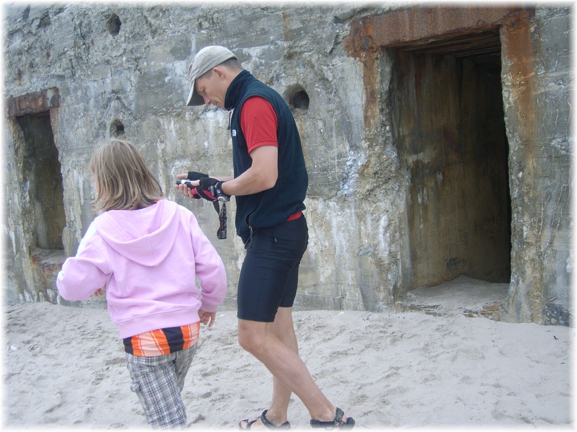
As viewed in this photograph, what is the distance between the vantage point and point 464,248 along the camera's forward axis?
16.0 ft

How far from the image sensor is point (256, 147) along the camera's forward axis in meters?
2.39

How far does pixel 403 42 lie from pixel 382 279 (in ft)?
5.51

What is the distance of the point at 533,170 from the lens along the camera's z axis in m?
3.53

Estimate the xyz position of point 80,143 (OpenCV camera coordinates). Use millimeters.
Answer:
(-2251, -783, 6168)

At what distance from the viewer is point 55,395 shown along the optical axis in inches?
153

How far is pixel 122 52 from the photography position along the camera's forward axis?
221 inches

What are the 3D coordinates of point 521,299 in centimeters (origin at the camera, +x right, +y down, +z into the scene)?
(149, 53, 365)

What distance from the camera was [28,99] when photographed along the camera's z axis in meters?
6.62

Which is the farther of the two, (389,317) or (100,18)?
(100,18)

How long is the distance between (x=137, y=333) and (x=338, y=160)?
2.41 meters

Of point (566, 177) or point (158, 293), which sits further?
point (566, 177)

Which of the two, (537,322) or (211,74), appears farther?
(537,322)

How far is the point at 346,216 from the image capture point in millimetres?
4301

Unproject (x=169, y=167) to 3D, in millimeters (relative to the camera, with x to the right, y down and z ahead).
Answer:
(-1126, -460, 5371)

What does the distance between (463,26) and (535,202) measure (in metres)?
1.20

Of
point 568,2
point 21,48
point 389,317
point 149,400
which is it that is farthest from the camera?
point 21,48

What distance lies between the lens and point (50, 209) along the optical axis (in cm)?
740

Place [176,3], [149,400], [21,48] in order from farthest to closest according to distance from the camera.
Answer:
1. [21,48]
2. [176,3]
3. [149,400]

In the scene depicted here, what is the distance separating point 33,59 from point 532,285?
579 centimetres

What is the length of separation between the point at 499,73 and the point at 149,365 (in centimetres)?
449

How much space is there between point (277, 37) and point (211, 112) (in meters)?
0.92

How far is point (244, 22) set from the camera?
15.4 feet
